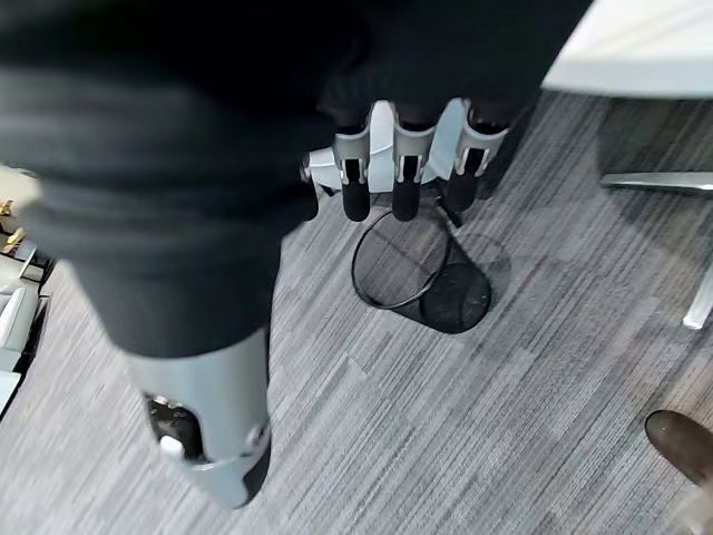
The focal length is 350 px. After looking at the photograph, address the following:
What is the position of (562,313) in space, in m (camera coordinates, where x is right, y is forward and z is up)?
(0.427, 0.681, -0.056)

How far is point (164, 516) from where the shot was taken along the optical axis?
1200 millimetres

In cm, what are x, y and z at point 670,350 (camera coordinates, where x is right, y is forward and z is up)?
(54.1, 57.8, -10.8)

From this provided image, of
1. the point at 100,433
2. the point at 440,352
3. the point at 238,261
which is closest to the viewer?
the point at 238,261

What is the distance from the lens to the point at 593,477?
1.927 ft

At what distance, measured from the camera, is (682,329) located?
575 mm

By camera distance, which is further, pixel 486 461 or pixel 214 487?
pixel 486 461

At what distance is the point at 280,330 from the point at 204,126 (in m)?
1.18

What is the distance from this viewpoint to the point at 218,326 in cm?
5.5

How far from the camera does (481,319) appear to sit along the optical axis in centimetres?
76.9

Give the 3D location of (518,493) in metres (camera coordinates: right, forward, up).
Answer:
(0.321, 0.638, -0.375)

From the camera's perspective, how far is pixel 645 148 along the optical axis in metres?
0.68

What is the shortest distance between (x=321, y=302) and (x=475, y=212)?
516 mm

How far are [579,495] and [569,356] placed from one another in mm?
231

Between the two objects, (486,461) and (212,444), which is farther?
(486,461)

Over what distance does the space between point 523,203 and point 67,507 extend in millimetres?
2287

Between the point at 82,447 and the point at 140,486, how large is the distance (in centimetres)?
70.4

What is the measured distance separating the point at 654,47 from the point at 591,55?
0.102 feet

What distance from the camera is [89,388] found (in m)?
2.05

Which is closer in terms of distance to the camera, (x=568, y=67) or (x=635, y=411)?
(x=568, y=67)

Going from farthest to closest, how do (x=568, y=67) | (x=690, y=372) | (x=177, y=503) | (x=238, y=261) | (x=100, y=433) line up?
(x=100, y=433) > (x=177, y=503) > (x=690, y=372) > (x=568, y=67) > (x=238, y=261)

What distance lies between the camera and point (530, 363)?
686 millimetres

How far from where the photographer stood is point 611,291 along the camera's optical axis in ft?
2.13
